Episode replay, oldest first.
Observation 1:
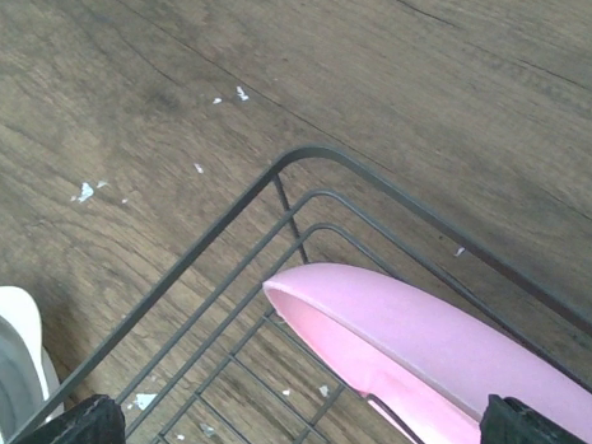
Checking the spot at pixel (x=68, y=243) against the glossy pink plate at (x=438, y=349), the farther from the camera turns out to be the spot at pixel (x=68, y=243).
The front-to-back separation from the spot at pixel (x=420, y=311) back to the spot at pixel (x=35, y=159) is 264 mm.
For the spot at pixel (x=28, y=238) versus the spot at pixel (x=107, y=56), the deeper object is the spot at pixel (x=107, y=56).
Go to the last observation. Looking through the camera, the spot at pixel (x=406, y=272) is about 322 mm away.
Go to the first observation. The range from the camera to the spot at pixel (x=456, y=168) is 348 mm.
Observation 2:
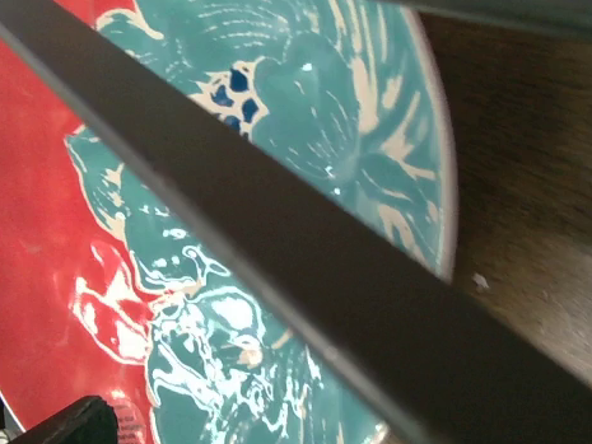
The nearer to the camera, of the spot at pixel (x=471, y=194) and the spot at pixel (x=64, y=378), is the spot at pixel (x=471, y=194).
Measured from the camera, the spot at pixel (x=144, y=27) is 164 mm away.
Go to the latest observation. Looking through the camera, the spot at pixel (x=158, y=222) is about 175 mm away.
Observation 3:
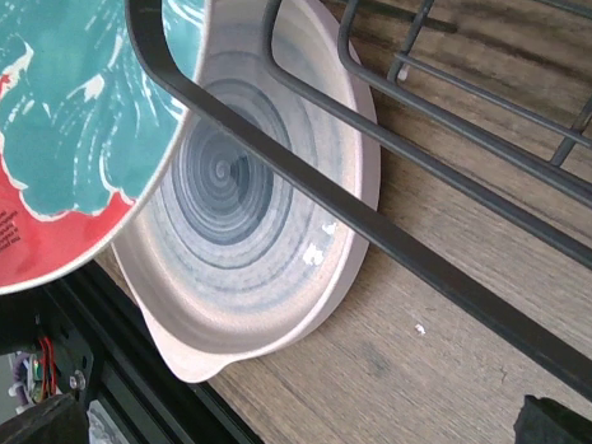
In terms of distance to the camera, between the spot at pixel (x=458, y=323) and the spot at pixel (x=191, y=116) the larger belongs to the spot at pixel (x=458, y=323).
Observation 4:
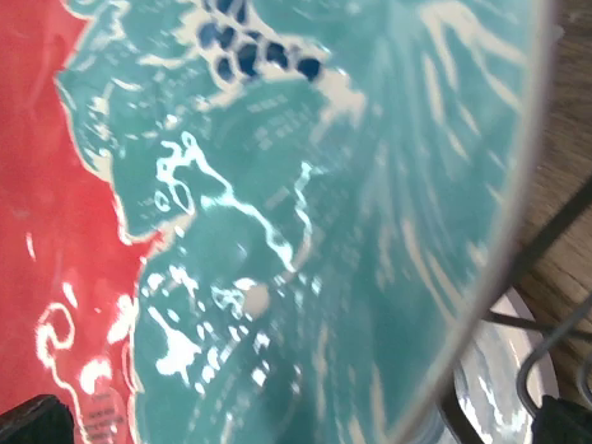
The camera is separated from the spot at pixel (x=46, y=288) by 165 mm.
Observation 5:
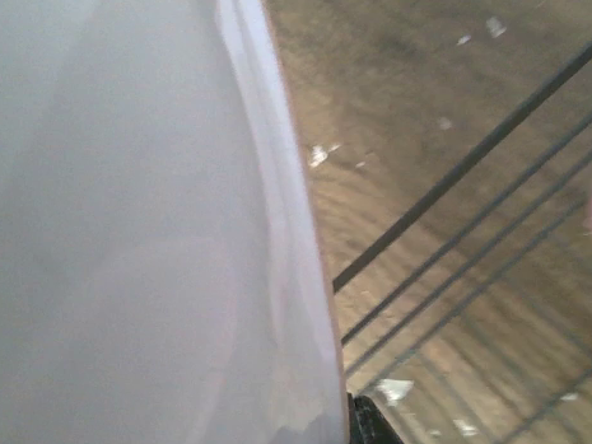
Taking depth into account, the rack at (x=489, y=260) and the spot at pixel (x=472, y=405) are 80 mm apart.
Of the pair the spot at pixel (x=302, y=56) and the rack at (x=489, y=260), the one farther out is the spot at pixel (x=302, y=56).
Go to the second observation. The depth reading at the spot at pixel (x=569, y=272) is 118 mm.
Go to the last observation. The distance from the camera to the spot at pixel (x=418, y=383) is 276 mm.
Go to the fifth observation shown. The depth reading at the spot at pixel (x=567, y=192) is 273 mm.
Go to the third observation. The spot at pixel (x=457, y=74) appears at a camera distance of 185 mm.
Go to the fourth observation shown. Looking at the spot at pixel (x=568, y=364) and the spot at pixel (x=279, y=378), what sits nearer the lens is the spot at pixel (x=279, y=378).
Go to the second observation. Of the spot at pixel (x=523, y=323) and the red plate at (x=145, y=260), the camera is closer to the spot at pixel (x=523, y=323).
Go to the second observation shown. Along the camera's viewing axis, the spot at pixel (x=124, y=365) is 192 mm out.
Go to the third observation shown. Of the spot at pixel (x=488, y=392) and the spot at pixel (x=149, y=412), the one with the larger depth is the spot at pixel (x=149, y=412).
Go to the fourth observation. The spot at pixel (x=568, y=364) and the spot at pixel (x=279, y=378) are 195 mm apart.
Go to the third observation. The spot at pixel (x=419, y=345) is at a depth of 202 mm.
